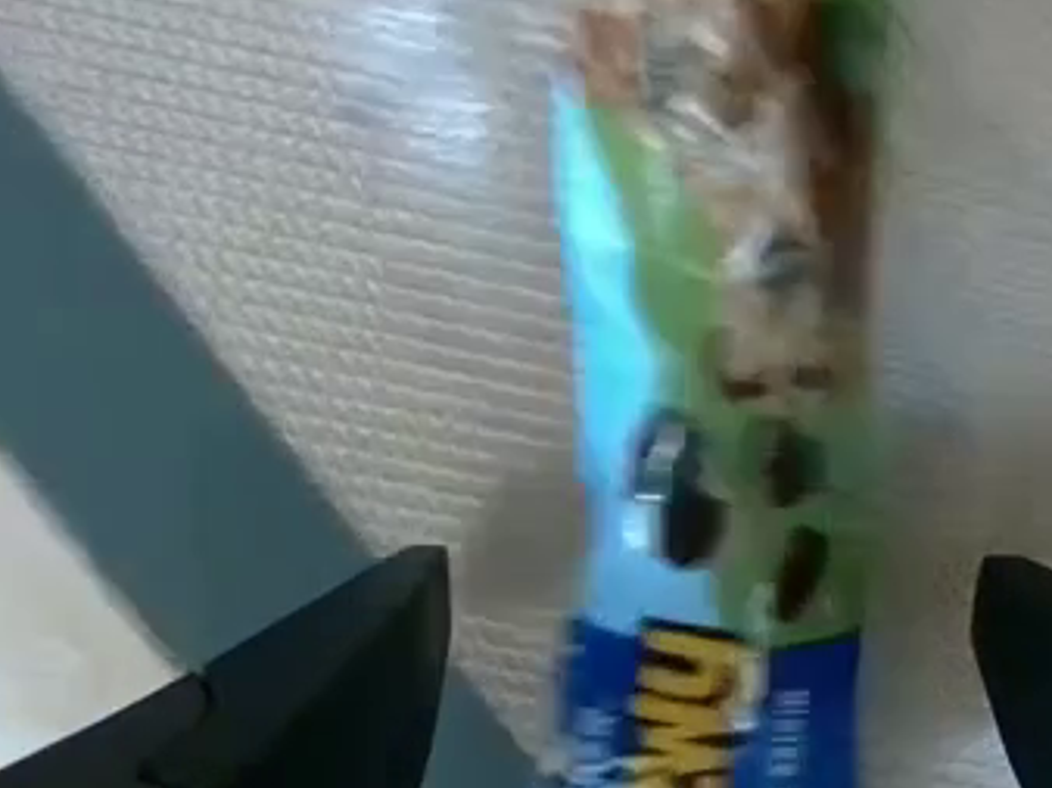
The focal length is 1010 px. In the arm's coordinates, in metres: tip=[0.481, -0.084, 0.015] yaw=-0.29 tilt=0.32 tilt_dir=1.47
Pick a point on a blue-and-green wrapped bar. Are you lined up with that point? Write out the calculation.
Blue-and-green wrapped bar: at (714, 484)
Going straight down, the gripper lands at: (735, 605)
Error right in the image ≈ -0.003 m
Error up in the image ≈ 0.014 m
Image right, in the arm's axes = (cos(yaw), sin(yaw)) = (cos(-0.29), sin(-0.29)) = (0.958, -0.286)
Image up, in the arm's axes = (-sin(yaw), cos(yaw)) = (0.286, 0.958)
Move = error right * image right + error up * image up = -0.003 * (0.958, -0.286) + 0.014 * (0.286, 0.958) = (0.001, 0.014) m
Target = tip + move = (0.481, -0.084) + (0.001, 0.014) = (0.482, -0.070) m
Distance to move = sqrt(0.001^2 + 0.014^2) = 0.014 m
Lined up (within 0.02 m)? 0.014 < 0.02, so yes
